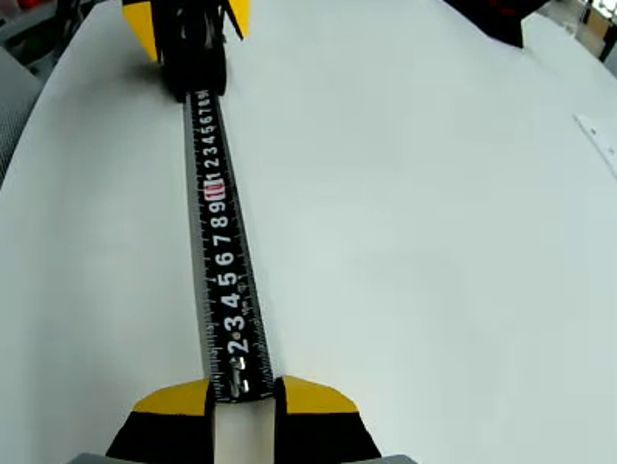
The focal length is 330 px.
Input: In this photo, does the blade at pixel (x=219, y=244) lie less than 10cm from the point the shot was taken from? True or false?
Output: False.
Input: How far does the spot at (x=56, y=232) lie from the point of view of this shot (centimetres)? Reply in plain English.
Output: 15.4cm, roughly.
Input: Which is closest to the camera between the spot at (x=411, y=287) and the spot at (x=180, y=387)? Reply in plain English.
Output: Closer: the spot at (x=180, y=387)
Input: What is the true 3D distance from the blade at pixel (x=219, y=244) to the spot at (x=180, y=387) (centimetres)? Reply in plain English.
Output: 7.5cm
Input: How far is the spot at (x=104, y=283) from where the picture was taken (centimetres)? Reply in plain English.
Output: Roughly 14.3cm.
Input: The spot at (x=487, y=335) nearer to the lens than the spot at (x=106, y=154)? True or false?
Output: True.
